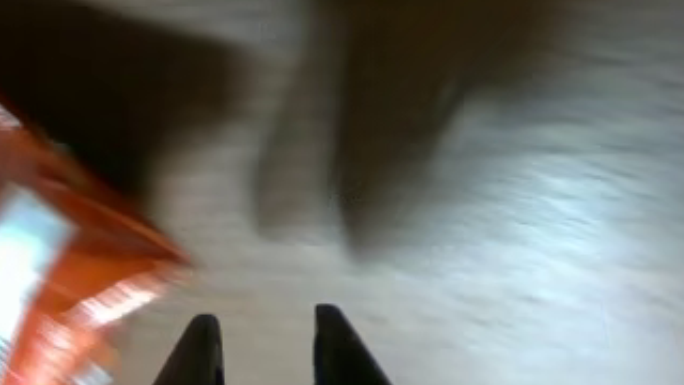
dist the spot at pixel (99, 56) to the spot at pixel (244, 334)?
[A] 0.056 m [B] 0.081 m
[A] 0.056 m
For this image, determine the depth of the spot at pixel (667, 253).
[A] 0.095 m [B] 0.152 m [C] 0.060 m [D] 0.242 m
[A] 0.095 m
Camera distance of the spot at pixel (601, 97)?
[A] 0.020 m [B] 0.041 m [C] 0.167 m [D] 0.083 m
[D] 0.083 m
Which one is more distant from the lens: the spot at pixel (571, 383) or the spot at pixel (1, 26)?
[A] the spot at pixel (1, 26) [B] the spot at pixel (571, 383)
[B] the spot at pixel (571, 383)
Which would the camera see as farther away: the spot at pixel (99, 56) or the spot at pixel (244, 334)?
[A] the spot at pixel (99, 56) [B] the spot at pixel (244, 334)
[B] the spot at pixel (244, 334)
